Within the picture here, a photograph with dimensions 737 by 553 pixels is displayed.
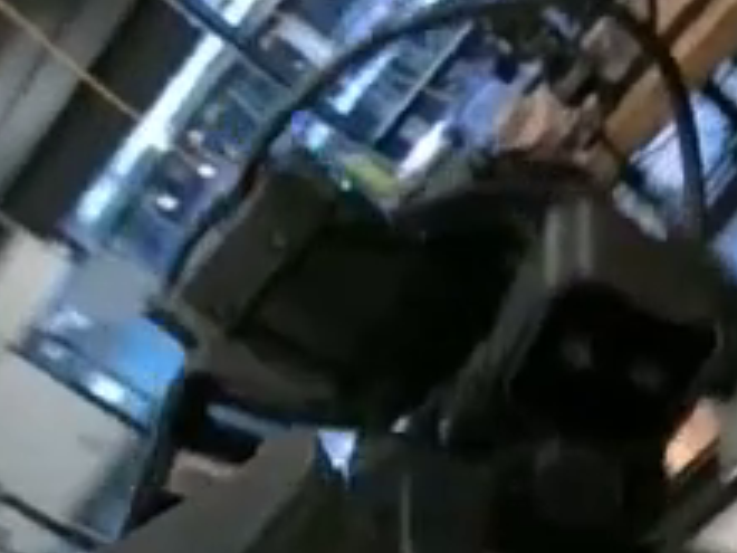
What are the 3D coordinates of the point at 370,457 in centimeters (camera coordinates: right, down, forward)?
(0.1, 4.3, 25.7)

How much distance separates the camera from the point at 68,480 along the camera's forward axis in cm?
533.7

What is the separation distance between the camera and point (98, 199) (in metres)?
5.065

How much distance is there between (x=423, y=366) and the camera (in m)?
0.321

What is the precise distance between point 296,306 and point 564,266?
0.304 ft

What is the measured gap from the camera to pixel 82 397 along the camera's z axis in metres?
5.308

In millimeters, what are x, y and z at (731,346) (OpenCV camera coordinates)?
(89, 17, 256)

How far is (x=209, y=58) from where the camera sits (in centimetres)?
477.1

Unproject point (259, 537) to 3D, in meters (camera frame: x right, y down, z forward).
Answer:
(-0.008, 0.019, 0.080)

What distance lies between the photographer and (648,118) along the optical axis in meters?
2.047

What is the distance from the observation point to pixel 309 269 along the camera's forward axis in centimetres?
31.4

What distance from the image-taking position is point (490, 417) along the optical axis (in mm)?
264

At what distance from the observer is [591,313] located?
0.247 m
